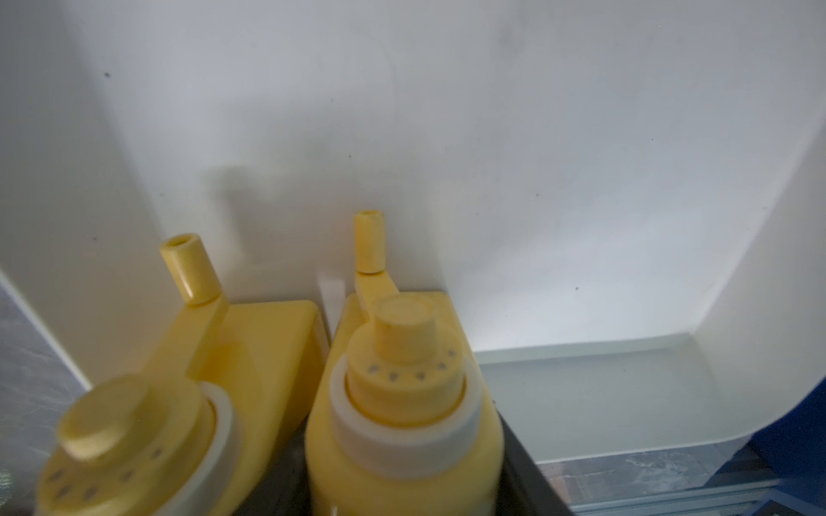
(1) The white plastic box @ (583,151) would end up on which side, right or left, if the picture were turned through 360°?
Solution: Right.
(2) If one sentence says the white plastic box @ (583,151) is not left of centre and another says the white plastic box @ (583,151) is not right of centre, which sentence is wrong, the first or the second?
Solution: The second.
